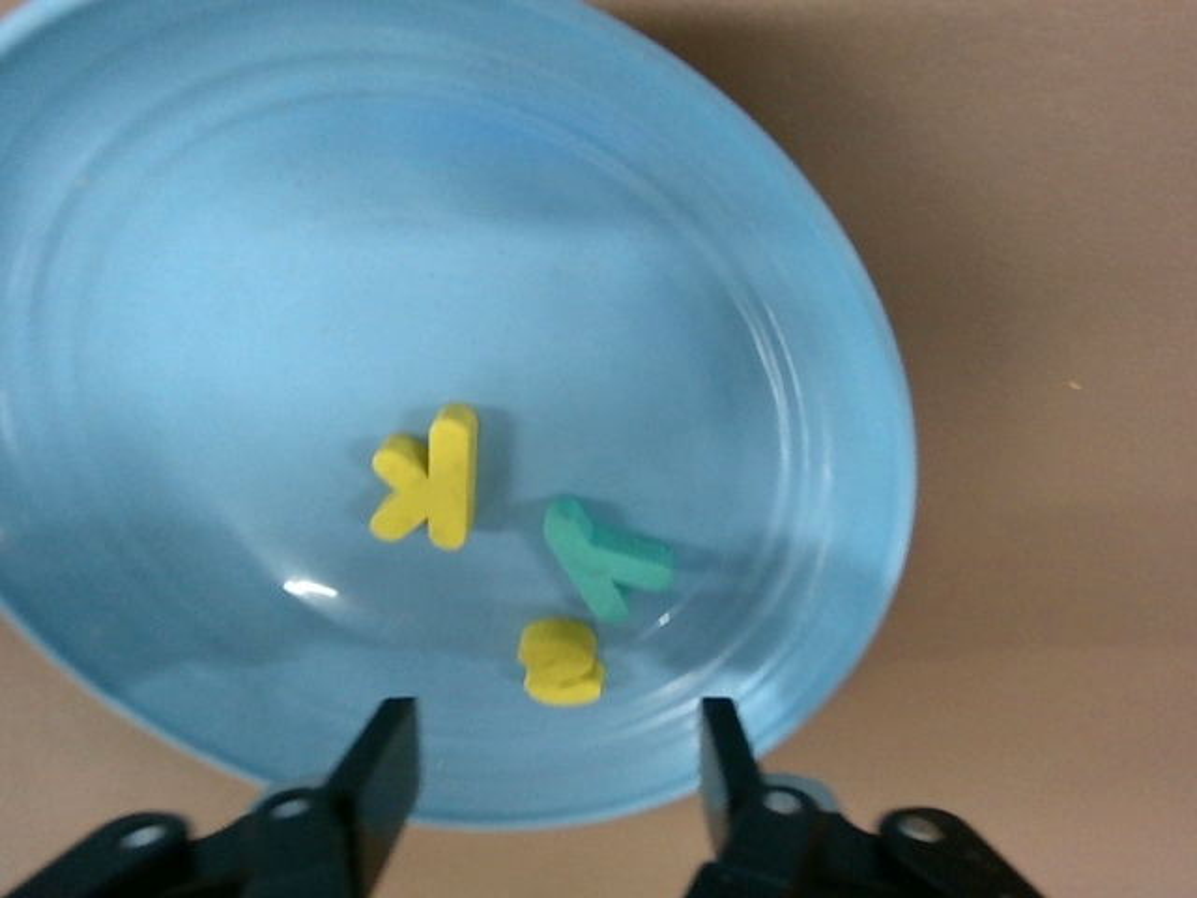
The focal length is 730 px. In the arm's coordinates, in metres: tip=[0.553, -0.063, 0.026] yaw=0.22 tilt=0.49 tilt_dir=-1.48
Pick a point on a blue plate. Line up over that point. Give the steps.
Blue plate: at (302, 225)
Going straight down, the gripper lands at: (567, 665)
Offset right in the picture ≈ -0.044 m
Offset up in the picture ≈ 0.106 m
Picture right, in the arm's axes = (cos(yaw), sin(yaw)) = (cos(0.22), sin(0.22)) = (0.976, 0.218)
Picture up, in the arm's axes = (-sin(yaw), cos(yaw)) = (-0.218, 0.976)
Move = offset right * picture right + offset up * picture up = -0.044 * (0.976, 0.218) + 0.106 * (-0.218, 0.976) = (-0.066, 0.094) m
New position = tip + move = (0.553, -0.063) + (-0.066, 0.094) = (0.487, 0.031) m
Length of the move = sqrt((-0.066)^2 + 0.094^2) = 0.115 m
Lined up before moving (within 0.02 m)? 0.115 >= 0.02, so no
